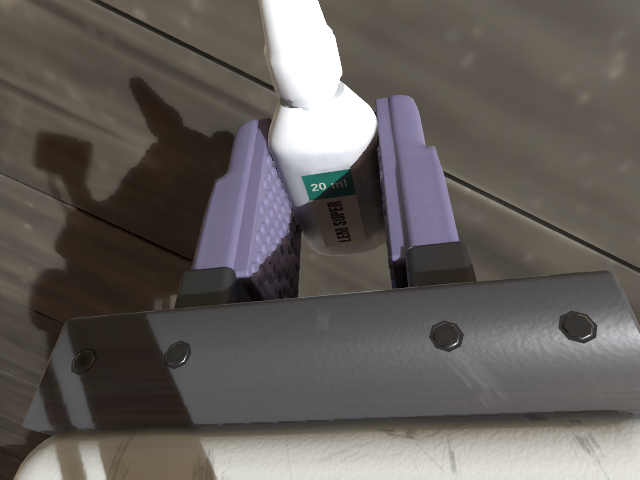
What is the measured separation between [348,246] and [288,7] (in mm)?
73

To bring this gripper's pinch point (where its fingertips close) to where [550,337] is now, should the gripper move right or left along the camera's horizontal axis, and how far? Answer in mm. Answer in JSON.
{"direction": "right", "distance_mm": 28}

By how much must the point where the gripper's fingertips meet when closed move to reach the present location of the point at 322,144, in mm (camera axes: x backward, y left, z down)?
(27, 4, 2)

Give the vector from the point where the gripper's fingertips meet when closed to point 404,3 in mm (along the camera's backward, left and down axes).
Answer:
(-66, -35, -85)

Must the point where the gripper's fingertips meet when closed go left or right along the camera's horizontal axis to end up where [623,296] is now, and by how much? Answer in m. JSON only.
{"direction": "right", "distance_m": 0.039}

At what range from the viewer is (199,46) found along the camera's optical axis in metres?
0.229

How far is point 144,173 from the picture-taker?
0.961ft

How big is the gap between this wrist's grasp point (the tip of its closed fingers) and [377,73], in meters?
0.110

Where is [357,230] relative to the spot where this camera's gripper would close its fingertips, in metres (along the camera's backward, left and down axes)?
(0.002, -0.007, 0.022)

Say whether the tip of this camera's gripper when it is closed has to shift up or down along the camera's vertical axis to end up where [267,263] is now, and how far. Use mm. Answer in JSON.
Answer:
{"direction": "down", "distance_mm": 31}

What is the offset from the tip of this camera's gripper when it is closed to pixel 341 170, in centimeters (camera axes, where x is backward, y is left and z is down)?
(2.1, -0.1, 0.7)

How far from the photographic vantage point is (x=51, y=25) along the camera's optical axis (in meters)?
0.242

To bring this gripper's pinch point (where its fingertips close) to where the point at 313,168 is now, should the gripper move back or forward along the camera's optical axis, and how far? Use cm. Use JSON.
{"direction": "back", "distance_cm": 2.1}

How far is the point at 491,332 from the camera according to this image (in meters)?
0.060

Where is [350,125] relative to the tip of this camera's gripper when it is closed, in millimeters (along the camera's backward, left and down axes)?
(29, -3, -2)

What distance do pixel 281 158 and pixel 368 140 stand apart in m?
0.023

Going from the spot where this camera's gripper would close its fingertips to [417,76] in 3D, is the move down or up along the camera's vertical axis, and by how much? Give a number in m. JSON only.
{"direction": "up", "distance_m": 0.058}

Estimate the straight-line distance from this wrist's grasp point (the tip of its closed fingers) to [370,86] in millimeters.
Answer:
110

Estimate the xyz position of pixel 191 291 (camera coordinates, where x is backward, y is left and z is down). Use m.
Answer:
(-0.083, 0.026, 0.010)
